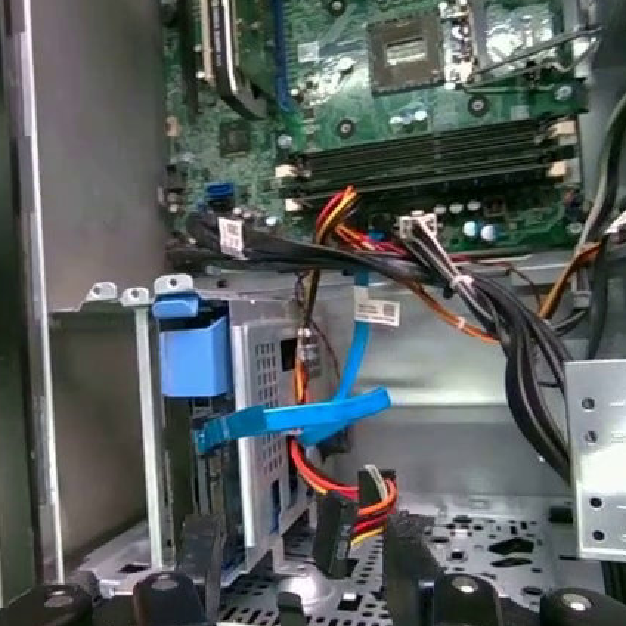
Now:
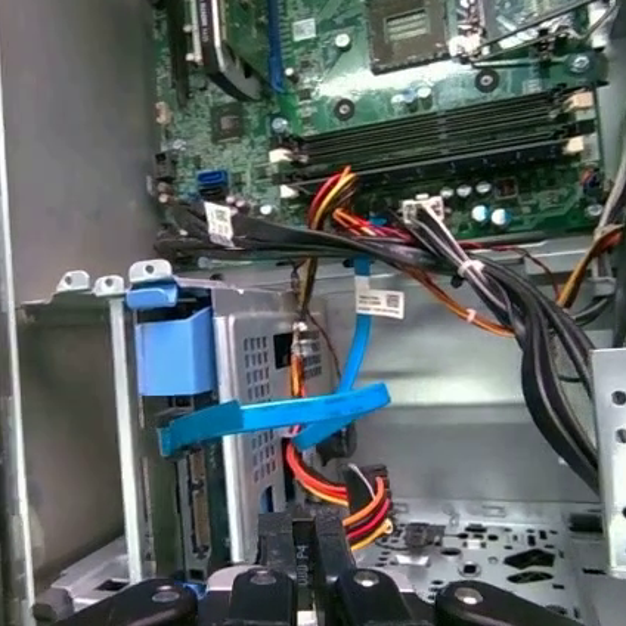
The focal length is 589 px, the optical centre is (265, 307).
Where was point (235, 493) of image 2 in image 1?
[248, 485]
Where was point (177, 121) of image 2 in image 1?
[187, 135]
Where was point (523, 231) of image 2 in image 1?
[509, 245]
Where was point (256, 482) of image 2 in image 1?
[265, 475]
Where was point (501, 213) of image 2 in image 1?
[489, 229]
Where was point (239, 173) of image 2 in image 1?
[245, 186]
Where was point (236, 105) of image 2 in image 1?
[244, 122]
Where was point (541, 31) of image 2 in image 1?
[528, 63]
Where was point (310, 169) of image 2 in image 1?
[313, 183]
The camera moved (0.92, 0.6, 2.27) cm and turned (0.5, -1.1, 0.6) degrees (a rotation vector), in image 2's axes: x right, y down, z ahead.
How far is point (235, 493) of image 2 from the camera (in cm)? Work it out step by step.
Same point in image 1: (248, 485)
Lens distortion: small
With the camera's turn undone = (248, 485) rotated by (-0.5, 1.1, -0.6) degrees = (261, 491)
Parallax in x = 261 - 235 = 26 px
Pixels from centre = 261 - 265 = -4 px
Depth = (focal length · move right - pixels from centre · move ahead) / parallax = (589 · 0.92 - (-4) · 2.27) / 26 = (541.88 - (-9.08)) / 26 = 550.96 / 26 = 21.2 cm
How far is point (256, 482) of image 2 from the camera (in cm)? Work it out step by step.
Same point in image 1: (265, 475)
Lens distortion: small
With the camera's turn undone = (265, 475) rotated by (-0.5, 1.1, -0.6) degrees = (278, 481)
Parallax in x = 278 - 256 = 22 px
Pixels from centre = 278 - 265 = 13 px
Depth = (focal length · move right - pixels from centre · move ahead) / parallax = (589 · 0.92 - 13 · 2.27) / 22 = (541.88 - 29.51) / 22 = 512.37 / 22 = 23.3 cm
